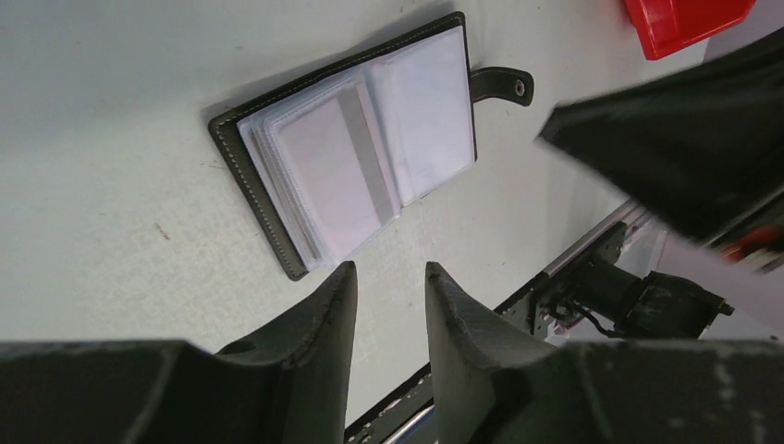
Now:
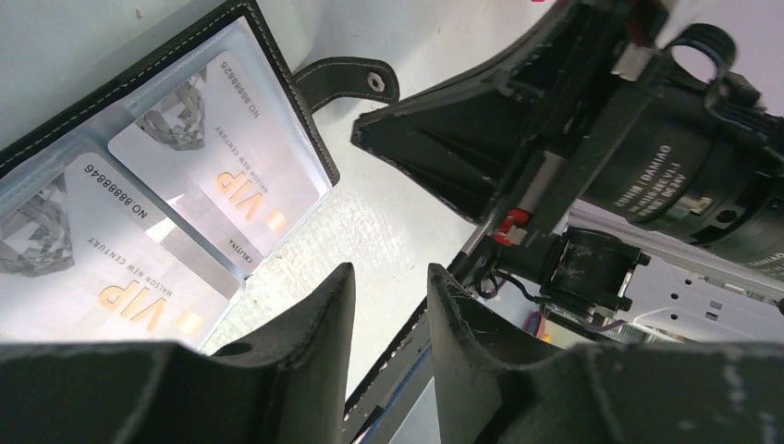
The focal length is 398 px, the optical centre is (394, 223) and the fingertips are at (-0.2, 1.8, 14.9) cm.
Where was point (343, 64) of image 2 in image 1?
[501, 72]
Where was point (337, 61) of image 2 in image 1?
[498, 70]
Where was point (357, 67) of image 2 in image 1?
[510, 75]
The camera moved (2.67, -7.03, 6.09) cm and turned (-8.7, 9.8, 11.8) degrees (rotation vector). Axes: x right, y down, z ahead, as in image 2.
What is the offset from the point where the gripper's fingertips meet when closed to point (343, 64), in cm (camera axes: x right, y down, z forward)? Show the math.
In image 1: (501, 72)
Lens distortion: small
Without the rotation = (501, 72) rotated by (8.7, -9.8, -11.8) degrees = (395, -10)
Disparity in y = -10 - 64 = -74 px
Pixels from centre = -10 - 223 = -233 px
Depth = (focal length × move down - pixels from centre × move ahead) / disparity = (398 × (-7.03) - (-233) × 6.09) / (-74) = (-2797.94 - (-1418.97)) / (-74) = -1378.97 / (-74) = 18.6 cm
Right of the camera = (x - centre x) × depth / focal length = (343 - 394) × 18.6 / 398 = -2.4 cm
Down from the camera = (y - centre y) × depth / focal length = (64 - 223) × 18.6 / 398 = -7.4 cm
Offset = (right, down, depth) - fingertips = (-2.4, -7.4, 18.6) - (-0.2, 1.8, 14.9) = (-2.2, -9.2, 3.7) cm
Would closing now pinch that exact spot? no
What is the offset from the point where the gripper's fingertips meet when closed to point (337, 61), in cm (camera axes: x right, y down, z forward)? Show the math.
In image 1: (498, 70)
Lens distortion: small
Without the rotation = (498, 70) rotated by (8.7, -9.8, -11.8) degrees = (392, -12)
Disparity in y = -12 - 61 = -73 px
Pixels from centre = -12 - 223 = -235 px
Depth = (focal length × move down - pixels from centre × move ahead) / disparity = (398 × (-7.03) - (-235) × 6.09) / (-73) = (-2797.94 - (-1431.15)) / (-73) = -1366.79 / (-73) = 18.7 cm
Right of the camera = (x - centre x) × depth / focal length = (337 - 394) × 18.7 / 398 = -2.7 cm
Down from the camera = (y - centre y) × depth / focal length = (61 - 223) × 18.7 / 398 = -7.6 cm
Offset = (right, down, depth) - fingertips = (-2.7, -7.6, 18.7) - (-0.2, 1.8, 14.9) = (-2.5, -9.4, 3.8) cm
Would closing now pinch that exact spot? no
